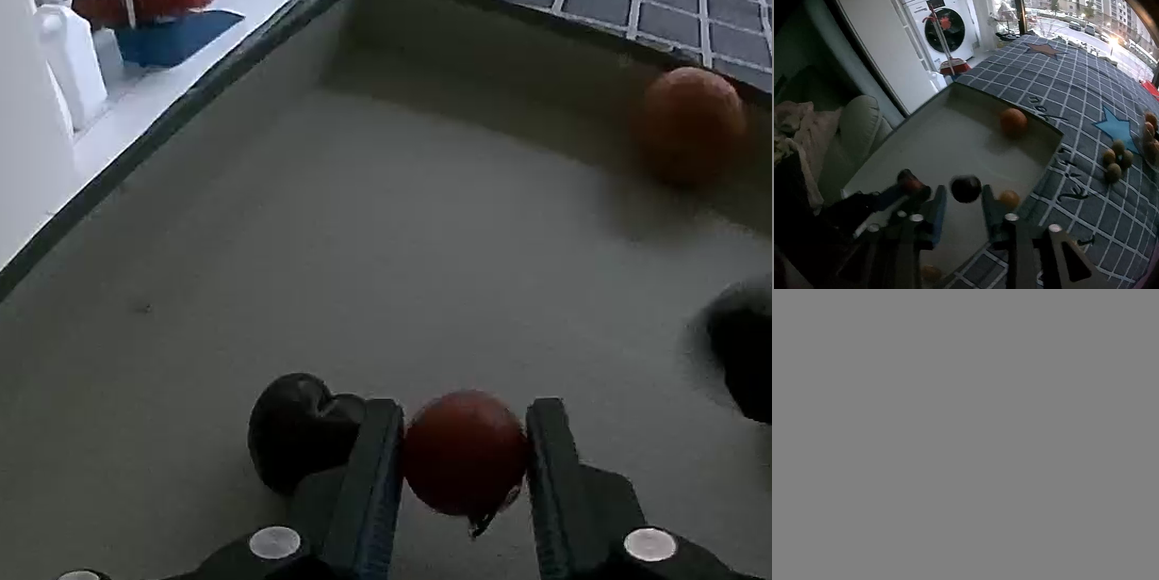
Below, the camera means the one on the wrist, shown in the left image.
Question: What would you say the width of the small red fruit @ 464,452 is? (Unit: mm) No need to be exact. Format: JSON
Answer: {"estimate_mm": 23}

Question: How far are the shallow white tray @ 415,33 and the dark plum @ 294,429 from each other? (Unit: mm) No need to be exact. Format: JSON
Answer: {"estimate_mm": 170}

